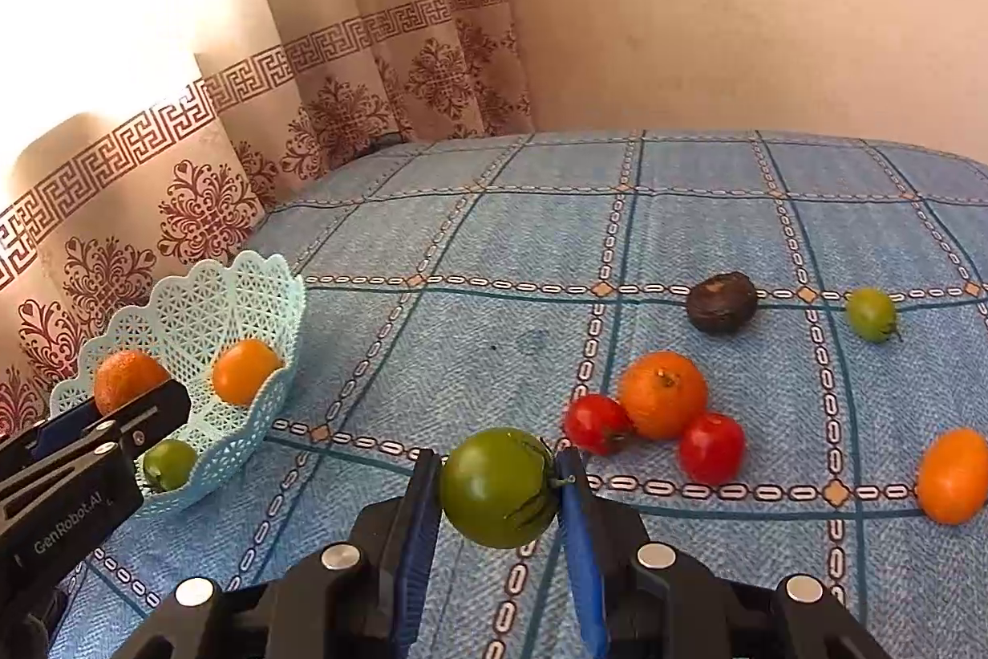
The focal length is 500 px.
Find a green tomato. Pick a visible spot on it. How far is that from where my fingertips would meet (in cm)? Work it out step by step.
Where the fingertips would meet: at (502, 473), depth ≈ 12.9 cm
Green tomato: at (496, 482), depth ≈ 10.4 cm
Forward = object depth − fingertip depth = 10.4 − 12.9 = -2.5 cm
Right of the fingertips ≈ -0.2 cm
Down from the fingertips ≈ -0.5 cm
Straight-line distance = √(forward² + right² + down²) = √((-2.5)² + (-0.2)² + (-0.5)²) = 2.6 cm
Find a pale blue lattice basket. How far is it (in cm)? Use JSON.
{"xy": [192, 316], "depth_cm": 31.8}
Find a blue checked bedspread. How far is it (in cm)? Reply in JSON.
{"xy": [478, 280], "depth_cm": 31.7}
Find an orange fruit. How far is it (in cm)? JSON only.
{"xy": [661, 388], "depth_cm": 19.3}
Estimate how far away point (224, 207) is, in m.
0.45
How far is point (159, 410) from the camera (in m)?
0.15
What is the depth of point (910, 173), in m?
0.31
